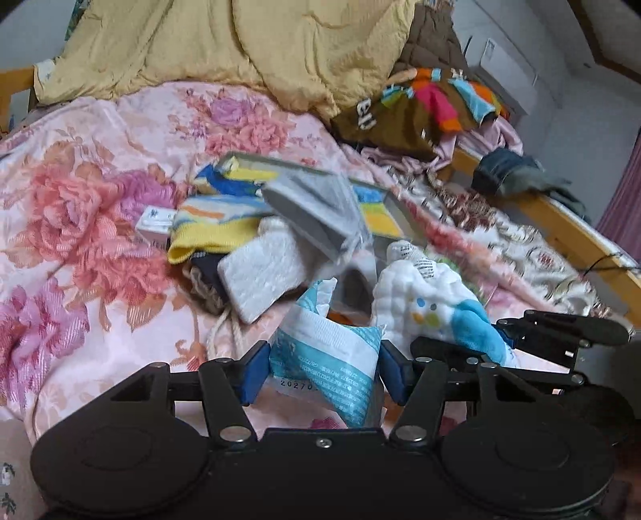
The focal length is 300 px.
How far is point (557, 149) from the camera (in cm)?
206.5
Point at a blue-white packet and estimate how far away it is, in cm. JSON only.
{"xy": [323, 362], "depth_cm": 12.0}
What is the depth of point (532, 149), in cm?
214.8
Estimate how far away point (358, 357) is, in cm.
12.4
